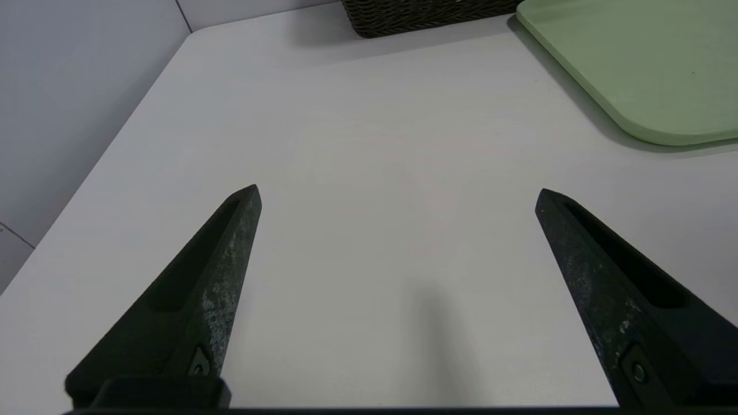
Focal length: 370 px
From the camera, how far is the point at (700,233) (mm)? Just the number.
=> 192
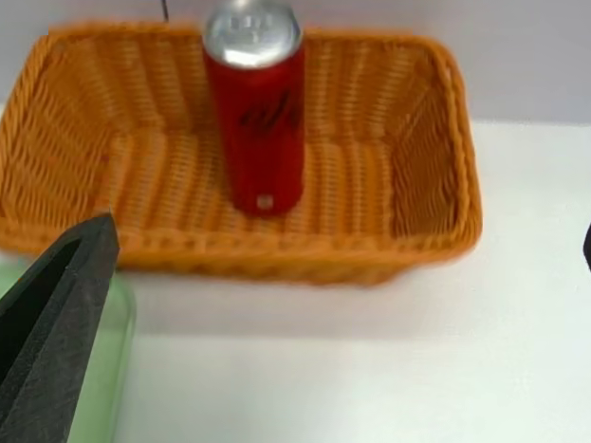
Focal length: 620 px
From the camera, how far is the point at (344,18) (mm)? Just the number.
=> 446
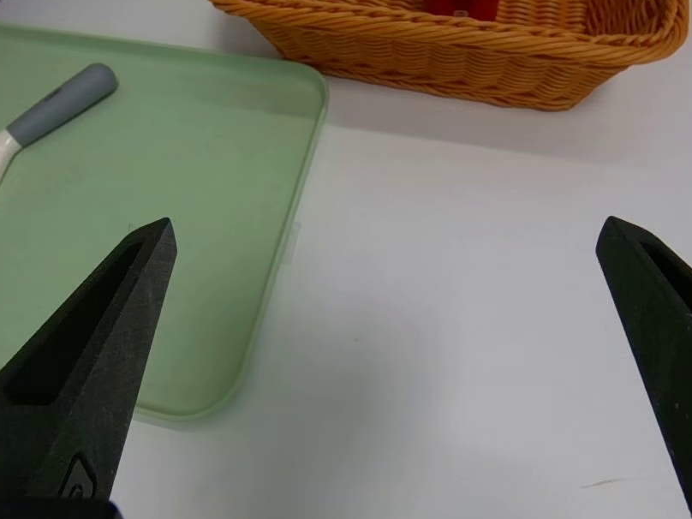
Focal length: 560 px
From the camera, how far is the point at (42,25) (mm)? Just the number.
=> 465
